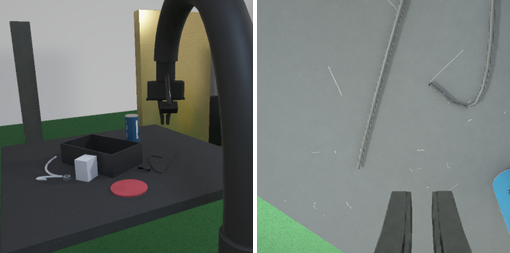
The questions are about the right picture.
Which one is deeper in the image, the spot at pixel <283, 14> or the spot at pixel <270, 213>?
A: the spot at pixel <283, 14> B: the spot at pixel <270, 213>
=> B
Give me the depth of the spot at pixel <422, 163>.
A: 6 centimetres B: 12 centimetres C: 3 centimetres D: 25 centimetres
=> D
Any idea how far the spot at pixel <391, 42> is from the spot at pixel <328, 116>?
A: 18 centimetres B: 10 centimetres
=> B
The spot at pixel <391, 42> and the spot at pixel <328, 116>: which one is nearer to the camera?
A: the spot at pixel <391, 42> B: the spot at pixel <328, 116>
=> A
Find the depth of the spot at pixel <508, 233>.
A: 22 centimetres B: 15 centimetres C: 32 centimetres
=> C
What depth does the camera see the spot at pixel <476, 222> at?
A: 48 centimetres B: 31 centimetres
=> B
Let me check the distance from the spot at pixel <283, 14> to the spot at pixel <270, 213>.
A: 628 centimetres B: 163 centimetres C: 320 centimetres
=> B
